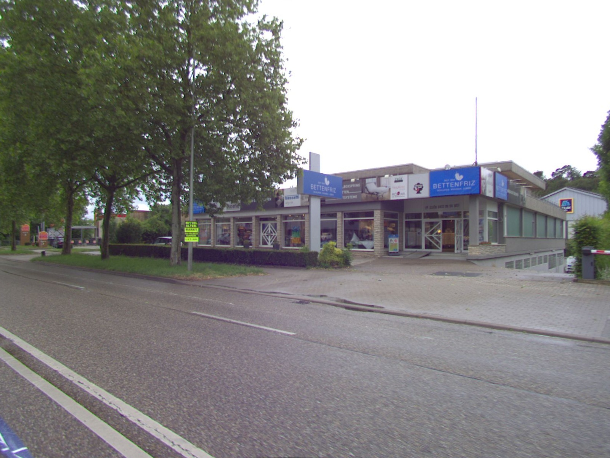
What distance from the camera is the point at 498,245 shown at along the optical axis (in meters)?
26.1

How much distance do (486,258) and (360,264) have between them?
7.22m

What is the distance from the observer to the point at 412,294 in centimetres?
1100

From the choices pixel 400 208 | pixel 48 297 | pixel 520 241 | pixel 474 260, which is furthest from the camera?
pixel 520 241

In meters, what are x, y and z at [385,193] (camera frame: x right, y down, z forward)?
(5.19, -2.22, 24.73)

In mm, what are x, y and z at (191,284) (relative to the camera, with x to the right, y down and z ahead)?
(-4310, 2036, 14331)

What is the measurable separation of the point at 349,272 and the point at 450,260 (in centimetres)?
884

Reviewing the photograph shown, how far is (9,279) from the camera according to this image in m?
15.1

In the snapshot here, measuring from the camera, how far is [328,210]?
27.7 meters

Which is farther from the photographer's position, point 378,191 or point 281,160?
point 378,191

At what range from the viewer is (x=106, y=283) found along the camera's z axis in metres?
14.4

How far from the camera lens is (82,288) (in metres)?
12.3

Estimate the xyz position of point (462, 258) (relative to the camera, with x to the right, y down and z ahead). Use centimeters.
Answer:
(968, 174, 2385)

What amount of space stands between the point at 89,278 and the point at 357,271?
38.6 ft

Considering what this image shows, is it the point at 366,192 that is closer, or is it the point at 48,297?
the point at 48,297

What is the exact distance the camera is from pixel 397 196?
2417cm

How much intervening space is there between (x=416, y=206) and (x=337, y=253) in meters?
10.4

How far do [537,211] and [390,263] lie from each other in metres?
19.3

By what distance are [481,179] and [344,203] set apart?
8.88 m

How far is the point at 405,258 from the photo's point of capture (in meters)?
24.1

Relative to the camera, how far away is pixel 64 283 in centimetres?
1404

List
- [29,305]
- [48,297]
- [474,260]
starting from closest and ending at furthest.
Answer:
[29,305], [48,297], [474,260]

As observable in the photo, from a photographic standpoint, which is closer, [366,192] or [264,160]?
[264,160]
